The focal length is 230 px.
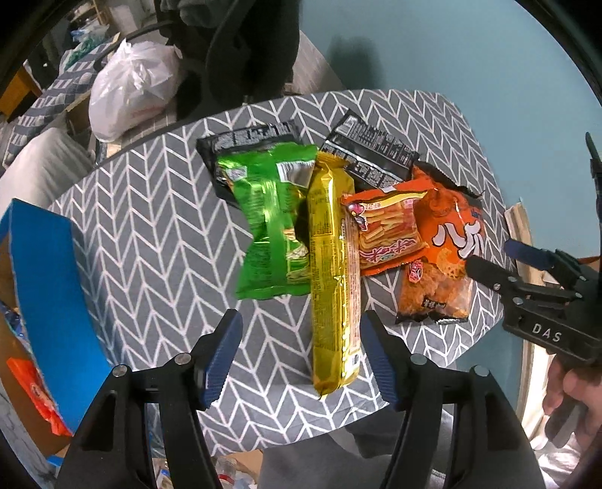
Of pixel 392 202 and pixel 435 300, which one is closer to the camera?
pixel 392 202

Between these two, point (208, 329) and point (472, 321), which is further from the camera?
point (472, 321)

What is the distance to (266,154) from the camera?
0.172 m

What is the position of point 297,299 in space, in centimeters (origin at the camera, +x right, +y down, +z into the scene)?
(-0.2, 4.5, 21.9)

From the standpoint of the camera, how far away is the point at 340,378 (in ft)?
0.590

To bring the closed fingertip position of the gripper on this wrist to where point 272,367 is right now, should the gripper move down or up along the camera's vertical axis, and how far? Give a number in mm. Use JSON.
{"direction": "down", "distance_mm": 79}

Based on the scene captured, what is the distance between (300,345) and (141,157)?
28.0 centimetres

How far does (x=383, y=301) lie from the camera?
9.04 inches

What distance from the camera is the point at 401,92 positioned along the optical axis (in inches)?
10.41

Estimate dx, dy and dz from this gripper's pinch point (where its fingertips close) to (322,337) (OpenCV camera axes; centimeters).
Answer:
(2.0, 3.7, 5.7)

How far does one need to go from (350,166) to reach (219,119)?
0.162 meters

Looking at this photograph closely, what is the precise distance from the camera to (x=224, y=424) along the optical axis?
0.634 feet

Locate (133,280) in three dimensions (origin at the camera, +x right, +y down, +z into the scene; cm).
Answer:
(-17.8, 2.9, 19.8)

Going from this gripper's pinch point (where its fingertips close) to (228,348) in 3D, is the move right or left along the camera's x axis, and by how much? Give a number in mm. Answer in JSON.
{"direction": "left", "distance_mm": 31}

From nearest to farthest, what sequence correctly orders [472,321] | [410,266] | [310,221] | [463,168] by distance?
[310,221] < [410,266] < [472,321] < [463,168]

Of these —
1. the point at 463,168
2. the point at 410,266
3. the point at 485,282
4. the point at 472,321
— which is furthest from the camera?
the point at 463,168

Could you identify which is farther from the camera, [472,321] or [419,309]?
[472,321]

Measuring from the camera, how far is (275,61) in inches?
13.83

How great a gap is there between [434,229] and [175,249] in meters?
0.257

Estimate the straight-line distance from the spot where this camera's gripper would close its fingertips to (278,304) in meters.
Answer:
0.089

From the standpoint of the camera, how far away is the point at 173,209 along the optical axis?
0.696ft

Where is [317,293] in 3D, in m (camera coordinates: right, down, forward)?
(0.015, 0.033, 0.191)

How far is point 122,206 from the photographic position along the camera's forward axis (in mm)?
204

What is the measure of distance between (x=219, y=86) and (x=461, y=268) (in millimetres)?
426

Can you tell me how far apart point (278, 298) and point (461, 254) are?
0.591 ft

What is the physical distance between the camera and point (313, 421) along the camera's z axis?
0.675 ft

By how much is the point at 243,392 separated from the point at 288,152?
9.11 inches
